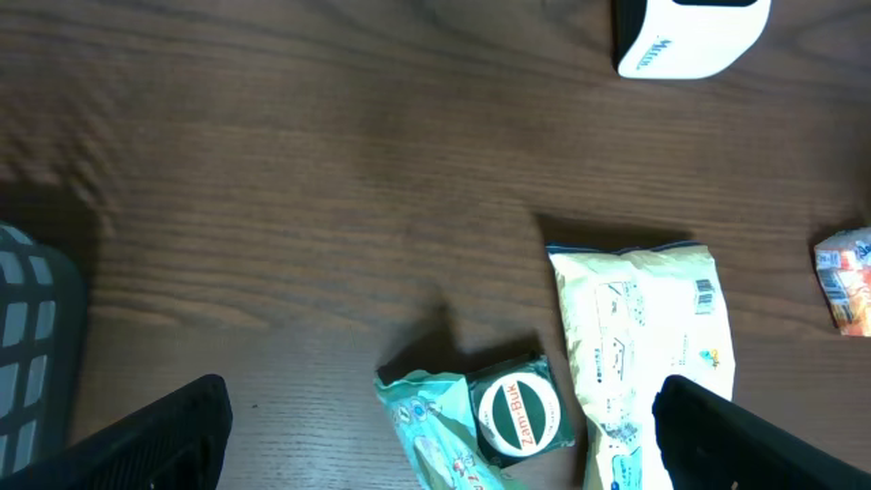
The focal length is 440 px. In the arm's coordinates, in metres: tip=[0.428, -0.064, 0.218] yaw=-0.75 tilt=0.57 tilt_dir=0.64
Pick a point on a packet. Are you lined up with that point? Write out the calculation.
Packet: pixel (643, 304)
Spot straight below the gripper: (400, 326)
Error right in the picture: about 0.149 m
Error up in the picture: about 0.018 m
Picture right, in the arm's axes = (cos(yaw), sin(yaw)) = (cos(-0.75), sin(-0.75)) = (0.732, -0.682)
Picture up, in the arm's axes = (-sin(yaw), cos(yaw)) = (0.682, 0.732)
Move = error right * picture right + error up * picture up = 0.149 * (0.732, -0.682) + 0.018 * (0.682, 0.732) = (0.121, -0.088) m
New position = tip + move = (0.428, -0.064) + (0.121, -0.088) = (0.549, -0.152) m
Length of the move = sqrt(0.121^2 + (-0.088)^2) = 0.150 m
Lined up (within 0.02 m)? 0.150 >= 0.02, so no
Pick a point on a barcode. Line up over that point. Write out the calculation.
Barcode: pixel (836, 294)
Spot straight below the gripper: (400, 326)
Error right in the picture: about 0.338 m
Error up in the picture: about 0.024 m
Picture right, in the arm's axes = (cos(yaw), sin(yaw)) = (cos(-0.75), sin(-0.75)) = (0.732, -0.682)
Picture up, in the arm's axes = (-sin(yaw), cos(yaw)) = (0.682, 0.732)
Move = error right * picture right + error up * picture up = 0.338 * (0.732, -0.682) + 0.024 * (0.682, 0.732) = (0.264, -0.213) m
New position = tip + move = (0.428, -0.064) + (0.264, -0.213) = (0.692, -0.277) m
Length of the move = sqrt(0.264^2 + (-0.213)^2) = 0.339 m
Lined up to begin with (within 0.02 m)? 0.339 >= 0.02, so no
